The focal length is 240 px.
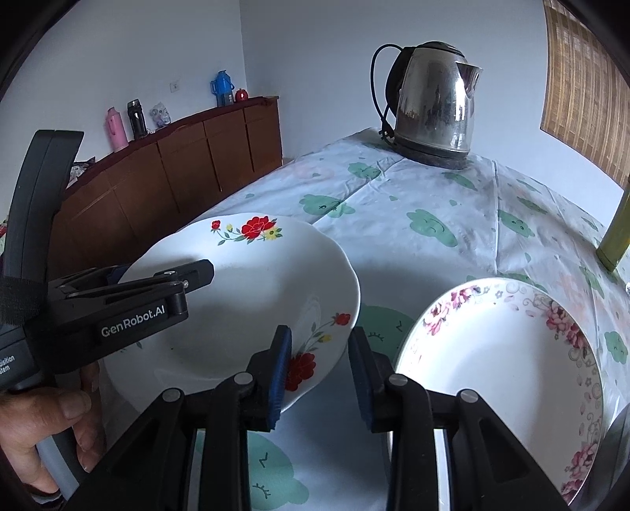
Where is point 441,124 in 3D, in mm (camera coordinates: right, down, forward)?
(219, -260, 327)

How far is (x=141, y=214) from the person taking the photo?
1.32 metres

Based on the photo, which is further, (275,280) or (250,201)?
(250,201)

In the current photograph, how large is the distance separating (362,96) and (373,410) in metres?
1.95

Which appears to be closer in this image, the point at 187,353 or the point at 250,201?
the point at 187,353

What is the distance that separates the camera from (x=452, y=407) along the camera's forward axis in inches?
2.44

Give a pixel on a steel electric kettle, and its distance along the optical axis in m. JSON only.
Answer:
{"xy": [433, 102], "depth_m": 0.312}

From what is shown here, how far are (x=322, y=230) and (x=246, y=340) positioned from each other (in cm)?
12.6

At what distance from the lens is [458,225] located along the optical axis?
0.24 metres

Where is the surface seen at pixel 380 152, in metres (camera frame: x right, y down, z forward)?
(0.118, -0.222, 0.404)

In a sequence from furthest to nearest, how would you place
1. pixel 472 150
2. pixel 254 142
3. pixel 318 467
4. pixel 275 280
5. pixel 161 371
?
pixel 254 142 → pixel 472 150 → pixel 275 280 → pixel 161 371 → pixel 318 467

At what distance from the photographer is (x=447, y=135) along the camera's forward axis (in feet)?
1.10

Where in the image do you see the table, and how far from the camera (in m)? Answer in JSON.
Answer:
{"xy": [433, 220], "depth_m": 0.243}

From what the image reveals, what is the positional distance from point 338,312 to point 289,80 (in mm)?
2281

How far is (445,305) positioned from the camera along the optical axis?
12.4 centimetres

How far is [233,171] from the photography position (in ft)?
6.08

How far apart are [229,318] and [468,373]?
0.542ft

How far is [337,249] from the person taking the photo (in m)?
0.16

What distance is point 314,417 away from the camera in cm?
11.6
